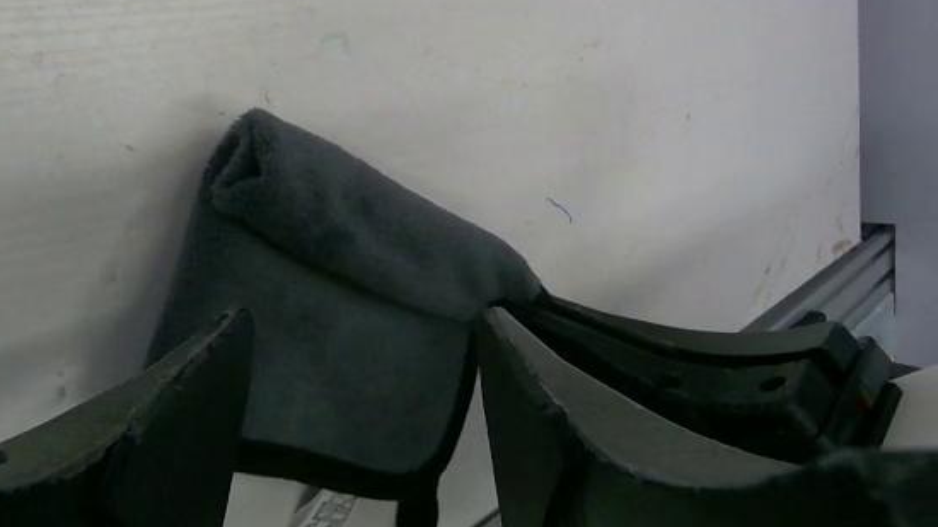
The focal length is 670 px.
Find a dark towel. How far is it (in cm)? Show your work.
Pixel: (364, 280)
Edges: (254, 472), (414, 193)
Span in the image = √((414 - 254)² + (472 - 193)²) = 322 px
True span ≈ 10.9 cm
Distance from the camera = focal length · true span / span in the image = 670 · 10.9 / 322 = 22.7 cm
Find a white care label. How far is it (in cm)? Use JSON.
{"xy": [321, 510], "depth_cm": 25.8}
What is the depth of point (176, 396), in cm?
9.4
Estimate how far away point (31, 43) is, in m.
0.187
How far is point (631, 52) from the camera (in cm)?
37.0
